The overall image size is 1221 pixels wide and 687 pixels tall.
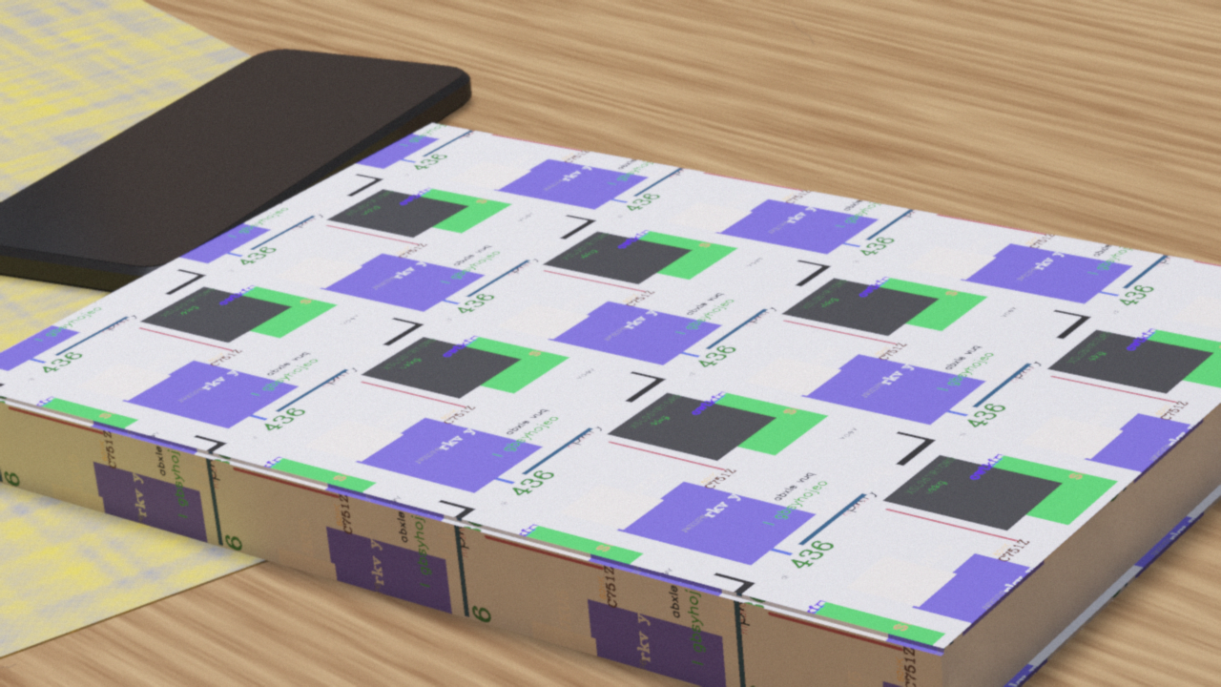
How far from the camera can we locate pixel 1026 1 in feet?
3.027

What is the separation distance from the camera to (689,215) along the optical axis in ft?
2.414

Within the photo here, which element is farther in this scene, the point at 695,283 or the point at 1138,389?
the point at 695,283

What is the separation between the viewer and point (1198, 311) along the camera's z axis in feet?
2.176

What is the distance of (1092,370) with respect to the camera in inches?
25.26

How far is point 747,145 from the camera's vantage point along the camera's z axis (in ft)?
2.740

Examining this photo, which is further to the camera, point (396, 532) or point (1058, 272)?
point (1058, 272)

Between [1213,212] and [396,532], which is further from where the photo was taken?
[1213,212]

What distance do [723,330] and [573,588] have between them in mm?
100

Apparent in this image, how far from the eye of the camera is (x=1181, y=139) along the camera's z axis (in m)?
0.813

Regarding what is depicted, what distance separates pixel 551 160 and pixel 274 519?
169mm

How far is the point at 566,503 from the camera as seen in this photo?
60.8 centimetres

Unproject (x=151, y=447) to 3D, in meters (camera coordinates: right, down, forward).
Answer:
(-0.094, 0.021, 0.651)

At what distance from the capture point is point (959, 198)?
0.789m

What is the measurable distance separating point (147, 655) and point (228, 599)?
0.079 feet

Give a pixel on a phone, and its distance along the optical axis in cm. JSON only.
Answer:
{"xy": [217, 162], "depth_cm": 83.2}

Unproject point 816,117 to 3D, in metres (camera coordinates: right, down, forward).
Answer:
(0.055, -0.061, 0.850)

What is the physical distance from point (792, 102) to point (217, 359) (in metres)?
0.234
